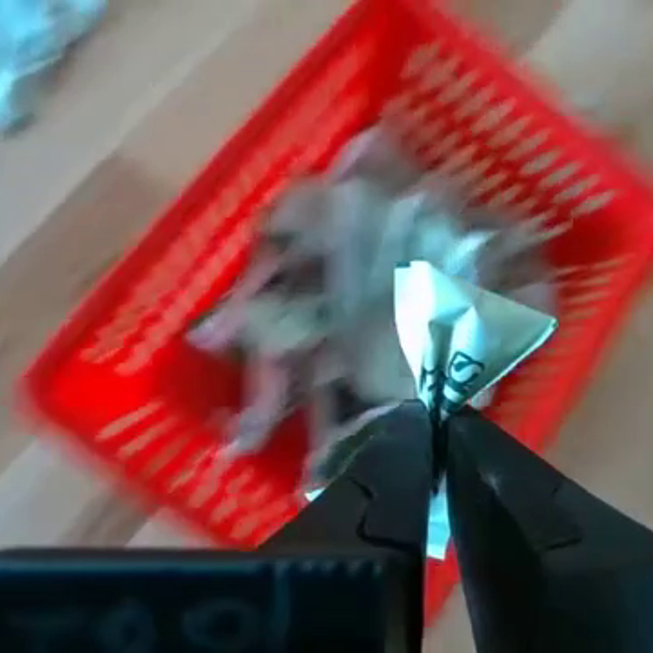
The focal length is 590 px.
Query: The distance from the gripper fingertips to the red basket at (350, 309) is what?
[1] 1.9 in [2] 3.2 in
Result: 2
